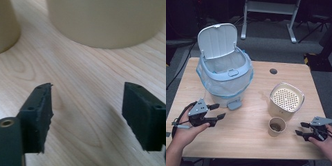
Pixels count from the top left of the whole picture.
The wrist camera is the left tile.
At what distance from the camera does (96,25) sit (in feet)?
0.40

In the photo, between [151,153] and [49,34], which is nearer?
[151,153]

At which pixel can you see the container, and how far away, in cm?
(108,21), 11.6 cm

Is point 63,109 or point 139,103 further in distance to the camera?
point 63,109

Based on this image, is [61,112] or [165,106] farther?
[61,112]

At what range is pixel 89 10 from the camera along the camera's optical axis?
111mm

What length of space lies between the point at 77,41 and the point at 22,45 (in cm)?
5.5

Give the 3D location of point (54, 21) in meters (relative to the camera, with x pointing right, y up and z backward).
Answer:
(-0.028, 0.062, -0.148)

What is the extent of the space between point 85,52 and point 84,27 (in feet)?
0.08

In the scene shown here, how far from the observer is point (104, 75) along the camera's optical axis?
0.13 m

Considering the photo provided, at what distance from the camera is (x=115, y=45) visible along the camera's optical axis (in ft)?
0.46

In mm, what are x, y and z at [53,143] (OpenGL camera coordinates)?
(-21, -43, -105)

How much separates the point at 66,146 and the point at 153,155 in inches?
2.31

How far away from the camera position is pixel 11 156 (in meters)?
0.04

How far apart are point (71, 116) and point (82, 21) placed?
76 mm

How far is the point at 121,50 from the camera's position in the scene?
14.4cm

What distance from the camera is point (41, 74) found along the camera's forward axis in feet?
0.43

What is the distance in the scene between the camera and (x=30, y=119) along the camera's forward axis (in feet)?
0.21
